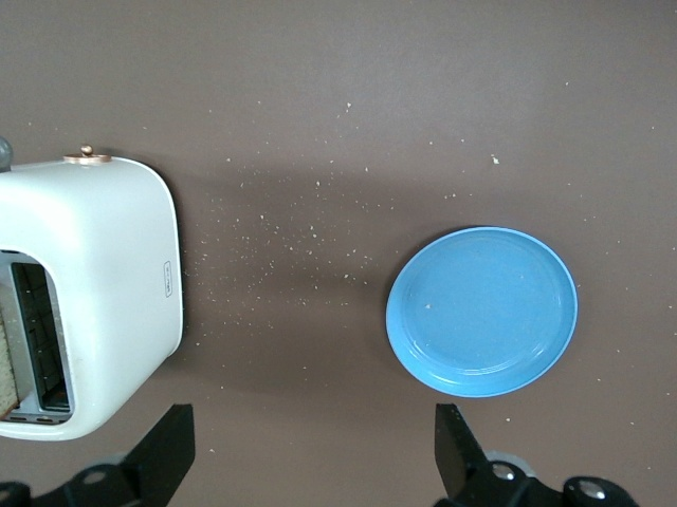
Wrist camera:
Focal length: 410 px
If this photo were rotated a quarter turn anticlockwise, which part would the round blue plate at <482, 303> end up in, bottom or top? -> Top
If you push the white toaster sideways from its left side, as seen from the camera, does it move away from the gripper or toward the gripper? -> Toward the gripper
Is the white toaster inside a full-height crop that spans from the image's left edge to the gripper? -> Yes
